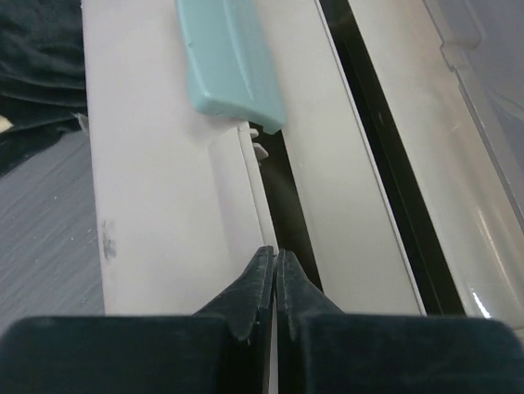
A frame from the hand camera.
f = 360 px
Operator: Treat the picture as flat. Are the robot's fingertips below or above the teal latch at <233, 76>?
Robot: below
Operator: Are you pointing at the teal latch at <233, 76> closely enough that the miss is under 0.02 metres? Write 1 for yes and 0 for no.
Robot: 0
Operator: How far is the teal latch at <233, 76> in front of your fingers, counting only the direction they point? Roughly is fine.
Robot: 3 inches
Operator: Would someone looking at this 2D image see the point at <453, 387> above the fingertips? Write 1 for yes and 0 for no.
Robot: 0
